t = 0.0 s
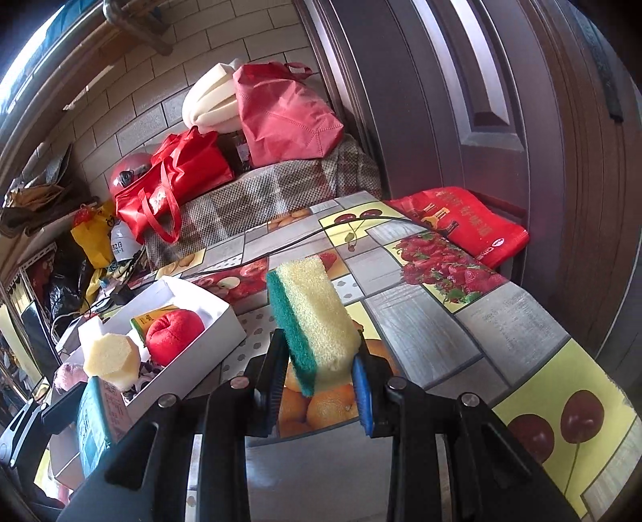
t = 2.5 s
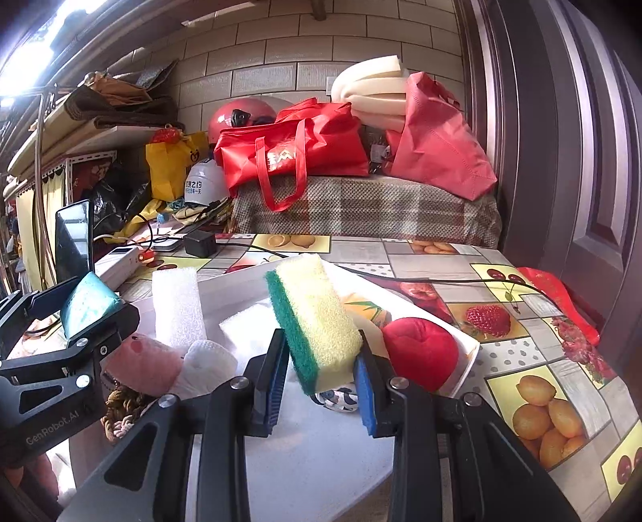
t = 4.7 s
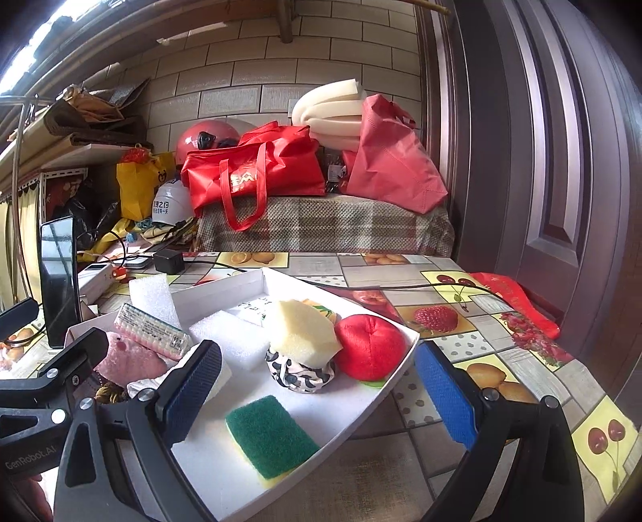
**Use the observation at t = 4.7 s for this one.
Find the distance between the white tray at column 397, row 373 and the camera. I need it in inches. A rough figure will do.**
7

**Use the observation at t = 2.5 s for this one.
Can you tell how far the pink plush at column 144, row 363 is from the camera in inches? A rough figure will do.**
5

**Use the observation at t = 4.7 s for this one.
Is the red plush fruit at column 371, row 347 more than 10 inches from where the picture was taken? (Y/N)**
N

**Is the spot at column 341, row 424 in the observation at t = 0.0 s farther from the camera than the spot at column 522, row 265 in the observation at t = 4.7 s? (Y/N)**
N

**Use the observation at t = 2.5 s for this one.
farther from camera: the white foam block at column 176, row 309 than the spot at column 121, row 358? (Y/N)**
Y

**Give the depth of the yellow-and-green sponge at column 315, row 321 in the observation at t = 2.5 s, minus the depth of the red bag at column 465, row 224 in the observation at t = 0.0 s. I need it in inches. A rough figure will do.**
-15

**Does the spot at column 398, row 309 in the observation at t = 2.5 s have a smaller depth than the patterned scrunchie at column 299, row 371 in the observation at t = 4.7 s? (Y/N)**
N

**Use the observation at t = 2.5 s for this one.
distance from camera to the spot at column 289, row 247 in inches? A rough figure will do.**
19

